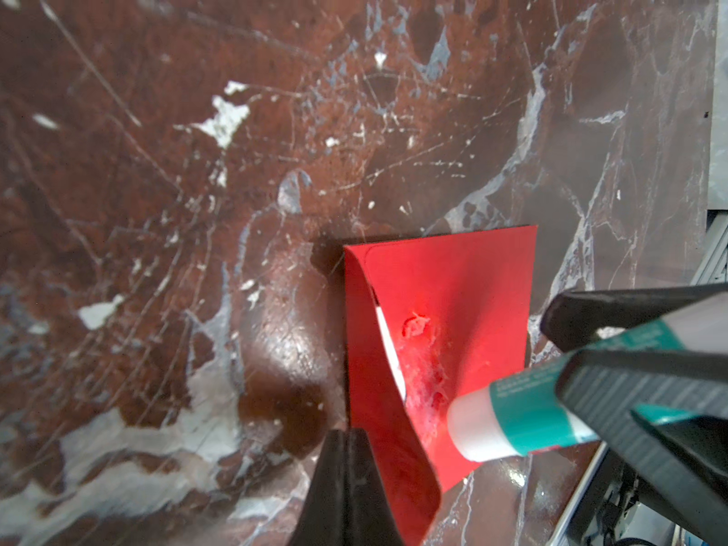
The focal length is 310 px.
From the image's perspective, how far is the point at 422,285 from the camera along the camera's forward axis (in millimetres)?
114

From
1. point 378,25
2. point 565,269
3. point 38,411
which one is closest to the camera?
point 38,411

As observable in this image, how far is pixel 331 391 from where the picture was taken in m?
0.102

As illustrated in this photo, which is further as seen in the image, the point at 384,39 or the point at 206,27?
the point at 384,39

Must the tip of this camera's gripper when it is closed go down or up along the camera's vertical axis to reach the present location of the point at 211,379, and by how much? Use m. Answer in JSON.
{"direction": "up", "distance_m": 0.024}

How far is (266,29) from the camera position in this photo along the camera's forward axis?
0.075m

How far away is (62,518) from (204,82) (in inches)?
3.86

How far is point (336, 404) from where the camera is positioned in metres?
0.104

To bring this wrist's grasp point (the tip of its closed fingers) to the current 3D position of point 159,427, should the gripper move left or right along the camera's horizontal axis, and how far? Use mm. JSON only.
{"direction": "left", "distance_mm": 46}

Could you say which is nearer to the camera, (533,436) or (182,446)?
(182,446)

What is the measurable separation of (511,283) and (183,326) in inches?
5.46

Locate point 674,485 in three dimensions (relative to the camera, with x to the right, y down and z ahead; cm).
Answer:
(7.7, 5.0, 8.1)

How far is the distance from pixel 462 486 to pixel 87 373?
6.42 inches

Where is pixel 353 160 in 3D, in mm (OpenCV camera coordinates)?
(-4, -32, 94)

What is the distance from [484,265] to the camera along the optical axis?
136mm

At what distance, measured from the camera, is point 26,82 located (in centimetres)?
5.3

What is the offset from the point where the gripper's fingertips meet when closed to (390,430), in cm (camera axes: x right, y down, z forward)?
(1.4, -0.3, 0.4)

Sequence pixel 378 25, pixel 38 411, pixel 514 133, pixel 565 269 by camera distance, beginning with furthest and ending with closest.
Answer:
pixel 565 269
pixel 514 133
pixel 378 25
pixel 38 411

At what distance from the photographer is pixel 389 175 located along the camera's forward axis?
0.338ft

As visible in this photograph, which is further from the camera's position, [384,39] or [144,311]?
[384,39]

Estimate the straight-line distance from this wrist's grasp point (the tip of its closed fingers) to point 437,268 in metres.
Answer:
0.066

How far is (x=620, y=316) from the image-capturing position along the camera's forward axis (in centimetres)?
9.8

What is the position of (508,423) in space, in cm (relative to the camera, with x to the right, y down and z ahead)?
(4.6, 4.6, 10.2)

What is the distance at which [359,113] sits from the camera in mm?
93

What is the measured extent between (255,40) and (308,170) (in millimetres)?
31

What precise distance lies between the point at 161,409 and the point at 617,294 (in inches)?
5.18

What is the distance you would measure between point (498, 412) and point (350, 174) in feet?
0.287
